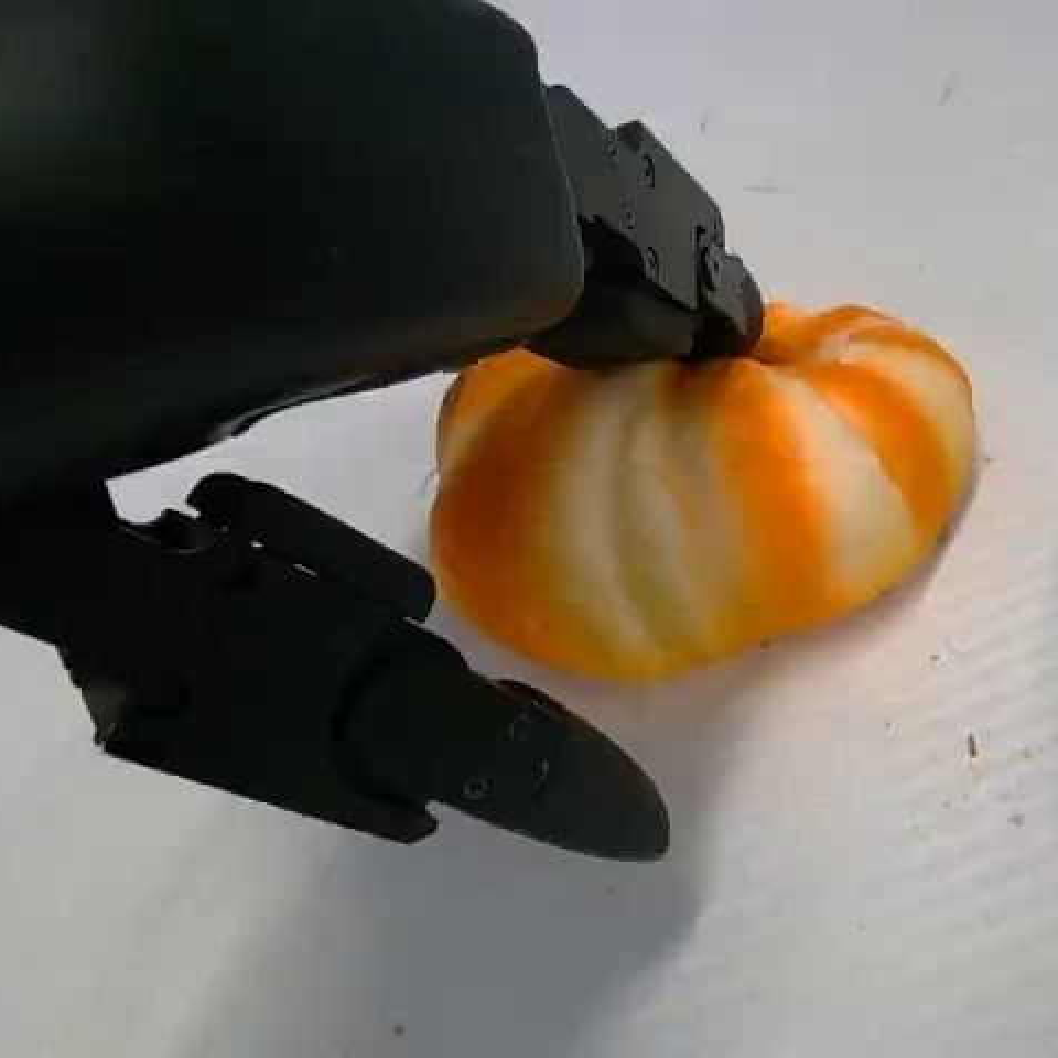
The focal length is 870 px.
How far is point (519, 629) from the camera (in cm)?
16.0
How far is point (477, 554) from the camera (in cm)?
15.9
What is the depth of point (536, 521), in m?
0.152
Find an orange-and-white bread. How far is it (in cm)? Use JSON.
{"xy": [651, 519], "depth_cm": 14.8}
